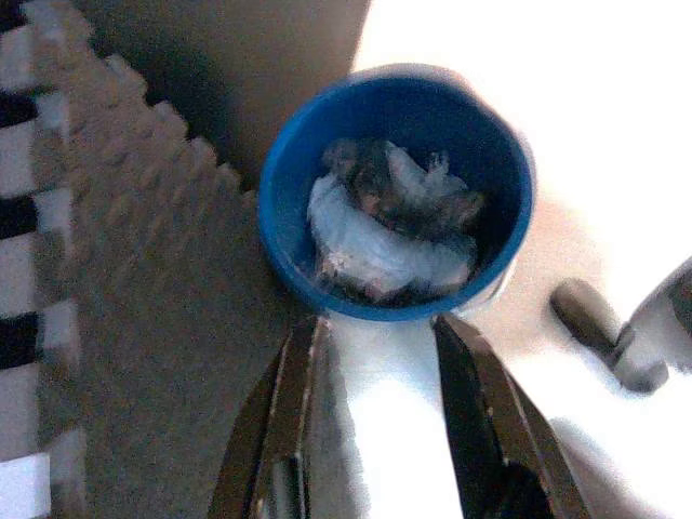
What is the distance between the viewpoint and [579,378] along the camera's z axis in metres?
0.615

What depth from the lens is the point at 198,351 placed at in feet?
0.973

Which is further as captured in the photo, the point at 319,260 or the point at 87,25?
the point at 319,260

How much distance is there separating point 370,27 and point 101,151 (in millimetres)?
699

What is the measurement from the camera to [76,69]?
0.237 metres

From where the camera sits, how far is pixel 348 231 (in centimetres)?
54.2

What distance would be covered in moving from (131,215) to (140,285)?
0.043 meters

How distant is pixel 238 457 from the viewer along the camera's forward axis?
0.234 feet

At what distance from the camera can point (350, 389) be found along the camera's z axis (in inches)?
25.53

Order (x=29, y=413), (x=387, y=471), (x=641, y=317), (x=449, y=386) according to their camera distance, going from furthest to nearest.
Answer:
(x=387, y=471), (x=641, y=317), (x=29, y=413), (x=449, y=386)

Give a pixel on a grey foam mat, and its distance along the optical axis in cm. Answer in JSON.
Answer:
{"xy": [120, 325], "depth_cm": 22.1}

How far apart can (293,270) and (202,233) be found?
0.325 feet

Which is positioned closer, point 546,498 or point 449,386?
point 546,498

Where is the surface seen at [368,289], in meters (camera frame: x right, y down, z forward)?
(0.022, 0.033, 0.540)

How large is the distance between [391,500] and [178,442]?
1.465 ft

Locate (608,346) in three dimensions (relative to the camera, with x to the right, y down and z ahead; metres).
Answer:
(0.328, 0.107, 0.557)

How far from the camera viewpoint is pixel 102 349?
0.664 feet

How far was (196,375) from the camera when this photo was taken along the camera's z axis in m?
0.286
